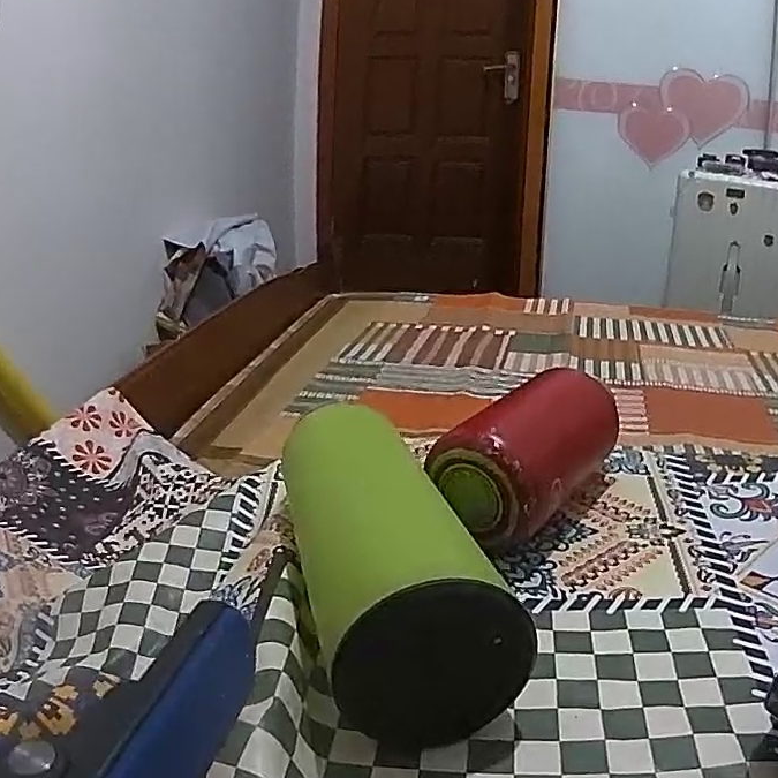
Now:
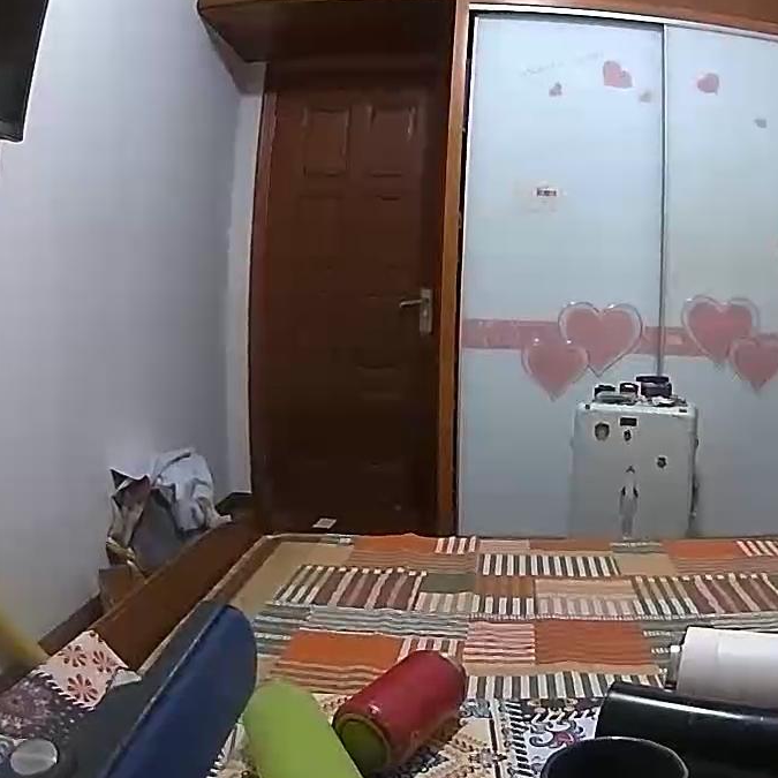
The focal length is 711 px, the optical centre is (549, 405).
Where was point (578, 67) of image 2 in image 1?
out of view
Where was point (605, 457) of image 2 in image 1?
[708, 229]
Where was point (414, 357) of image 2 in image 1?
[498, 125]
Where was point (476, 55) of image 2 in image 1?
out of view
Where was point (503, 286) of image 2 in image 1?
[600, 46]
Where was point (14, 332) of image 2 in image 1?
[53, 93]
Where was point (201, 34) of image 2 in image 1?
out of view
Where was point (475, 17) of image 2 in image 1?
out of view
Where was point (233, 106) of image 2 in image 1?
out of view
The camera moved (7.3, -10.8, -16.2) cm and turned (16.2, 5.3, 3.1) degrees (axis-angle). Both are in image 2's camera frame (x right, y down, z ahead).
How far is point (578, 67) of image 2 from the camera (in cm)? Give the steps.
Match in image 1: out of view, so can't triangulate
Depth ≈ 232.5 cm
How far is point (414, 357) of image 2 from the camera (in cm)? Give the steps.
Match in image 1: (498, 125)
Lens distortion: too large to triangulate
Depth ≈ 298.1 cm
